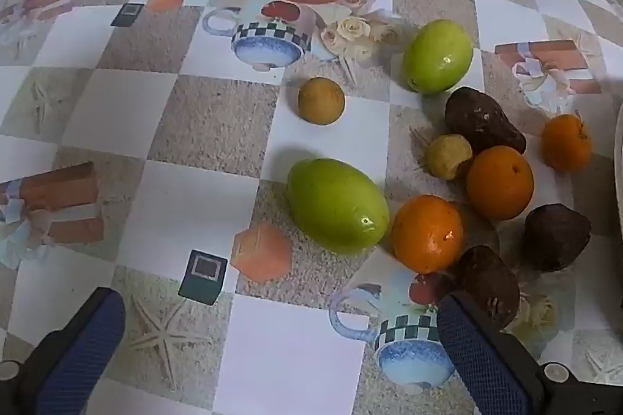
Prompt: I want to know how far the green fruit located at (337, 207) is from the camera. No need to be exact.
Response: roughly 6 in

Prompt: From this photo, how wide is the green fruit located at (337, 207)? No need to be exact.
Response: roughly 2 in

